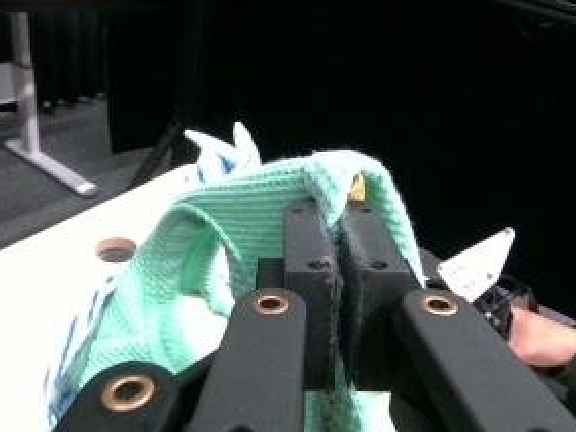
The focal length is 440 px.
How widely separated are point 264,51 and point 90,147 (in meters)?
1.011

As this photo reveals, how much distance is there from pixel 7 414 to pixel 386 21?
127.6 cm

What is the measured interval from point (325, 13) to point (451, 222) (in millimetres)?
764

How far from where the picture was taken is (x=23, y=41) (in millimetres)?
1559

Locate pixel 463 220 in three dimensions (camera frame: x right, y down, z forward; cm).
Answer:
(54.6, 1.2, 136.8)

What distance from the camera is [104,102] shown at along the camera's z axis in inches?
96.04

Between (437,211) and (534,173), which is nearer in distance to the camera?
(534,173)

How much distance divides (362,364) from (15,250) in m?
0.529

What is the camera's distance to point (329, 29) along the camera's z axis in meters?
1.359

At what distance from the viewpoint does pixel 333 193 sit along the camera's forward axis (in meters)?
0.103

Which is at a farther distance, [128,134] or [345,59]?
[128,134]

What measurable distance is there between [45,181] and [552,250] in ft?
5.871

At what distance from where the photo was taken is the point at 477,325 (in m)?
0.067

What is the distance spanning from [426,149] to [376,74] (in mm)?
278

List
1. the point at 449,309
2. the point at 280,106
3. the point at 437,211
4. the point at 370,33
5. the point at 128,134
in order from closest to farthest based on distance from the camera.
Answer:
the point at 449,309 → the point at 370,33 → the point at 437,211 → the point at 280,106 → the point at 128,134

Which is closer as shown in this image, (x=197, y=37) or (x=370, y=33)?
(x=370, y=33)

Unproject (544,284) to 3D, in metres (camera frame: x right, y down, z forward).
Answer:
(0.763, 0.205, 1.306)

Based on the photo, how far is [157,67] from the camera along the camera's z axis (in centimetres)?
158.2

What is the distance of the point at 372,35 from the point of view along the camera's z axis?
1.303 meters

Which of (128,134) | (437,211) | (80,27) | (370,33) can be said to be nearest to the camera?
(370,33)

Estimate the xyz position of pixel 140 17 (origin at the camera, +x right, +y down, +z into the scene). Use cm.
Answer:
(-49.8, -67.4, 146.3)

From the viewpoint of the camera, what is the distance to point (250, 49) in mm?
1529

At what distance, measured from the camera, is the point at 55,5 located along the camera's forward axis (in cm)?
107.2
